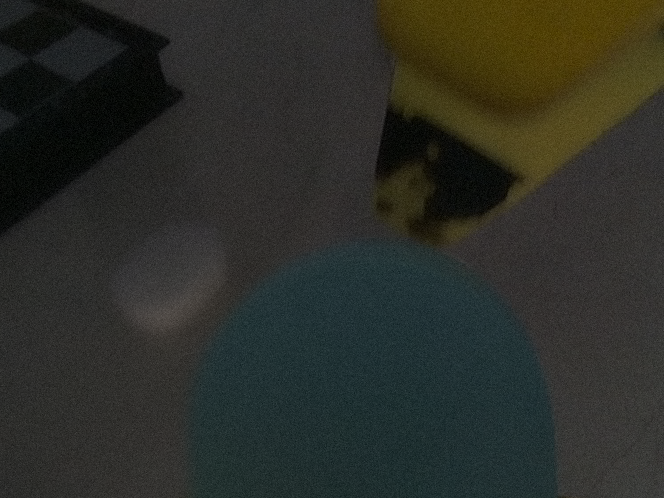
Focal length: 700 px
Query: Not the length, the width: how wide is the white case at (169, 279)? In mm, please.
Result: Approximately 58 mm.
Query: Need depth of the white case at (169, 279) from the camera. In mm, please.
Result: Approximately 327 mm.
